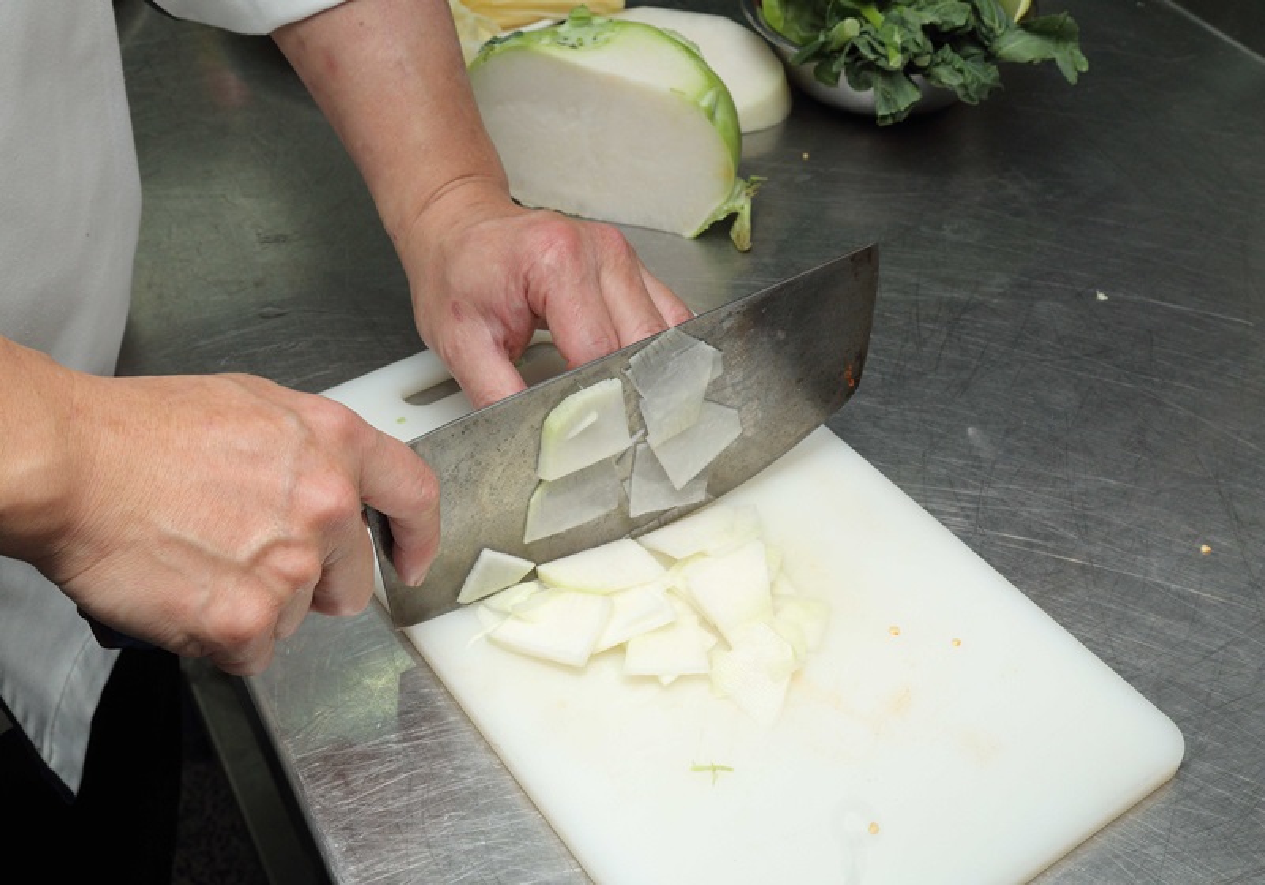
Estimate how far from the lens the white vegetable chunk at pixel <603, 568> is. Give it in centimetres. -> 74.4cm
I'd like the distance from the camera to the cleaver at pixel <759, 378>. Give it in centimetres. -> 76.4cm
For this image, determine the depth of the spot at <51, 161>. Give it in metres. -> 0.743m
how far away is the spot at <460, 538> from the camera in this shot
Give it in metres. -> 0.723m
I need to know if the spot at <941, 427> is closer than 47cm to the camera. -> no
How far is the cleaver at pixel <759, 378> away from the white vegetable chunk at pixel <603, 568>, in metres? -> 0.096m
